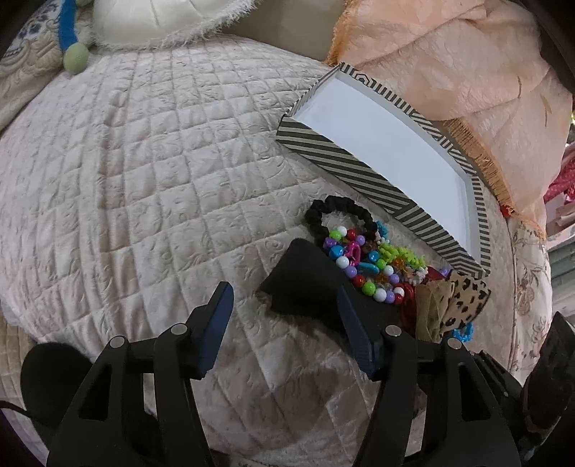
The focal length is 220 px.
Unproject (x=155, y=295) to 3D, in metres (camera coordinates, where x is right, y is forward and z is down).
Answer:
(-0.089, 0.130, 0.041)

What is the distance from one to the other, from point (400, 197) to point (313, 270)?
121mm

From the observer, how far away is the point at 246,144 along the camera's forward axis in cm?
20.3

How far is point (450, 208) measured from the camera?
0.890 feet

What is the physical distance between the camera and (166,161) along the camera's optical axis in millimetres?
171

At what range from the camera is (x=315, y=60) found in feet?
1.146

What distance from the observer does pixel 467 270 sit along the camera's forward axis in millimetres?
214

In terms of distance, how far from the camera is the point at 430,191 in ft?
0.871

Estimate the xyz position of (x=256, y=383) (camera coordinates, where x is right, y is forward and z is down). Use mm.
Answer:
(-20, 129, 103)

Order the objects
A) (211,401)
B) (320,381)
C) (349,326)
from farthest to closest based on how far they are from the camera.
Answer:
(320,381) > (211,401) > (349,326)

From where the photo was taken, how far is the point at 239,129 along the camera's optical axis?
0.208 m

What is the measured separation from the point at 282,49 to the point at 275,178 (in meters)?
0.386

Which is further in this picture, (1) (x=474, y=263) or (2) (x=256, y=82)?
(2) (x=256, y=82)

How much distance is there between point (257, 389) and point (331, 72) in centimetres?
38.7

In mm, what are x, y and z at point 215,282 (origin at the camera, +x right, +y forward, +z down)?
(-48, 147, 33)

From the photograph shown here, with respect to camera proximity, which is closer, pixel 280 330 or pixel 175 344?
pixel 175 344

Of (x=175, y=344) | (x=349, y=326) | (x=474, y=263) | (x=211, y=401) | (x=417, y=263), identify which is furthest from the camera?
(x=474, y=263)

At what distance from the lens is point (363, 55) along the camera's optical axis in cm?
29.2

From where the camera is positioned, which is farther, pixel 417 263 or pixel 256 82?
pixel 256 82

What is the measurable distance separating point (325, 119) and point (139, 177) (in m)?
0.217

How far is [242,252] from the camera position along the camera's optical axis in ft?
0.529

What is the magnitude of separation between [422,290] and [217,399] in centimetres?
17.3

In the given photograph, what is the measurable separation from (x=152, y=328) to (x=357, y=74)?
0.415 m
